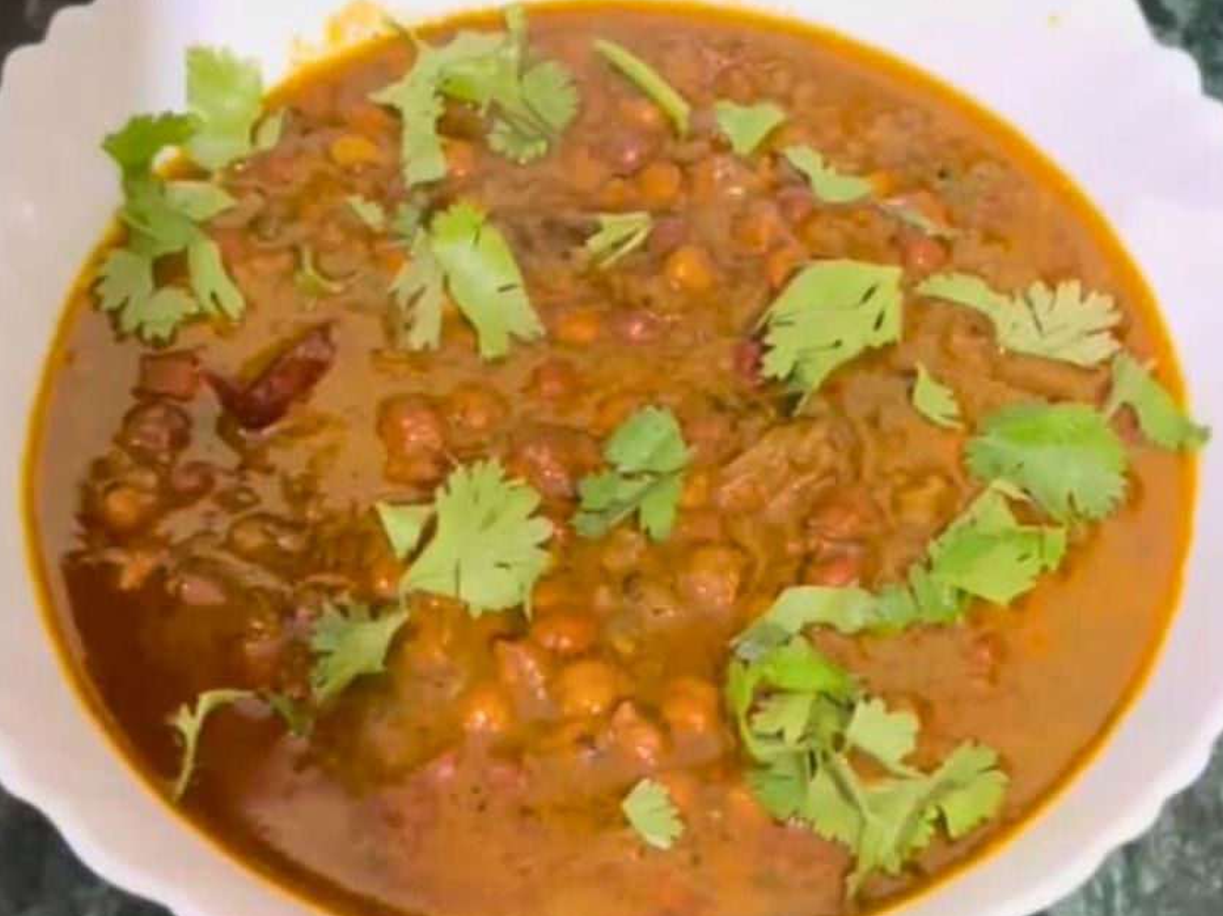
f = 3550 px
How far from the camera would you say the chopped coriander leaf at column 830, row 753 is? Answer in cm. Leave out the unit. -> 51.0
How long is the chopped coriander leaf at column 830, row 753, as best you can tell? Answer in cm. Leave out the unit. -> 4.1
